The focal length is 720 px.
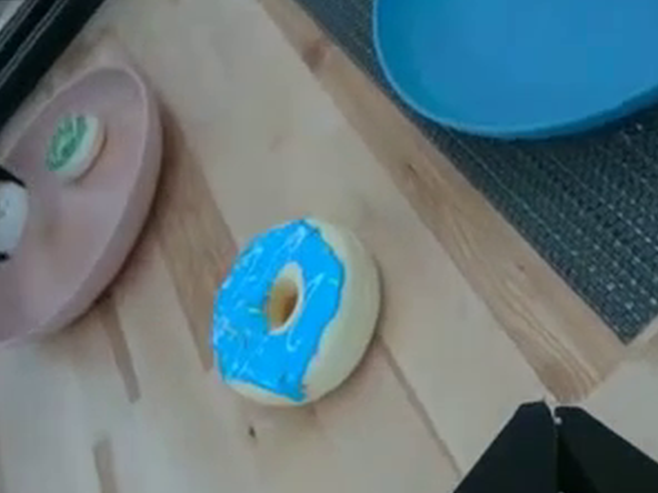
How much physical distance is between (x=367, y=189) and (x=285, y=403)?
0.349ft

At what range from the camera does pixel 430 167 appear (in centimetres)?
32.2

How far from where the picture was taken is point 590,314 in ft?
0.784

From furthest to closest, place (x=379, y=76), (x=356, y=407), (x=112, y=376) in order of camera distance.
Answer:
1. (x=112, y=376)
2. (x=379, y=76)
3. (x=356, y=407)

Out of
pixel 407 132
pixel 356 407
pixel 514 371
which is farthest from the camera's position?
pixel 407 132

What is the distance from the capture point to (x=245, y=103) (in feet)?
1.472

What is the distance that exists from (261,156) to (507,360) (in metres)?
0.209

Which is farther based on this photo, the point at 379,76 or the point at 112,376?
the point at 112,376

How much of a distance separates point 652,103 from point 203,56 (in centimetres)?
34.3

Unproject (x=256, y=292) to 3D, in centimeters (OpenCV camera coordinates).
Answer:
(-2.9, 2.0, 32.5)

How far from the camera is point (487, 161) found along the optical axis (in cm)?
30.0

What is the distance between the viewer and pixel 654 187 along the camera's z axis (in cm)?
24.1

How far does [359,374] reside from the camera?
0.990ft

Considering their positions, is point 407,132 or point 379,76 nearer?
point 407,132

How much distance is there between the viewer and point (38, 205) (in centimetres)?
56.3

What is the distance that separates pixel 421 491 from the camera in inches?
10.15

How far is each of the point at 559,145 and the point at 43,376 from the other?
35.1 centimetres

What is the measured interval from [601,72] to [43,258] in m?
0.395

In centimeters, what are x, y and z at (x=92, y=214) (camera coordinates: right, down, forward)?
(-14.7, -1.9, 50.8)

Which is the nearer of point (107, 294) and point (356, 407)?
point (356, 407)

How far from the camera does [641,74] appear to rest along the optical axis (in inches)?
10.01

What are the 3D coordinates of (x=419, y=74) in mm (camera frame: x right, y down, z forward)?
(40, -74, 318)

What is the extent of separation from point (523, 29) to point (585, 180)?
0.269ft
